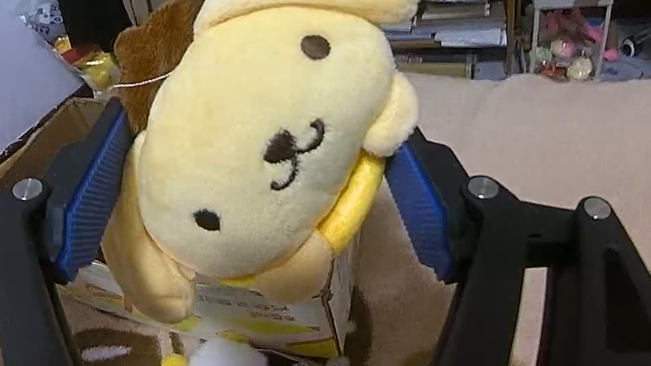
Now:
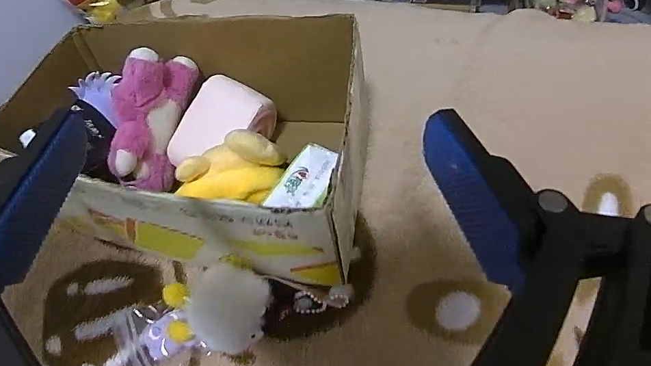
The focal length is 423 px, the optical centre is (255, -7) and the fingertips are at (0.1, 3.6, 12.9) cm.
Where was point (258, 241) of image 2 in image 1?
[255, 321]
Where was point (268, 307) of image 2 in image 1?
out of view
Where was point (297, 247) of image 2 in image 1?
[294, 327]
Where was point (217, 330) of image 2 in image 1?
out of view
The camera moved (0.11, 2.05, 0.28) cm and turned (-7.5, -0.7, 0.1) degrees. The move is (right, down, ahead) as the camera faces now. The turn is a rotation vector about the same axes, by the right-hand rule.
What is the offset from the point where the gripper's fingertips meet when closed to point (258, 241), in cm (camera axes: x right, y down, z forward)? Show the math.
Match in image 1: (255, 321)
Lens distortion: too large to triangulate
Depth ≈ 19.3 cm
Right of the camera ≈ 0.1 cm
Down from the camera ≈ 12.9 cm
From the fingertips = (right, down, depth) - fingertips = (0.1, 12.9, 19.3) - (0.1, 3.6, 12.9) = (0.0, 9.3, 6.4) cm
Between the fingers? no
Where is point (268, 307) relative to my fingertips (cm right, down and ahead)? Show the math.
Match in image 1: out of view, so can't triangulate
Depth ≈ 19.6 cm
Right of the camera ≈ 0.8 cm
Down from the camera ≈ 18.3 cm
From the fingertips = (right, down, depth) - fingertips = (0.8, 18.3, 19.6) - (0.1, 3.6, 12.9) = (0.7, 14.7, 6.7) cm
Between the fingers? no
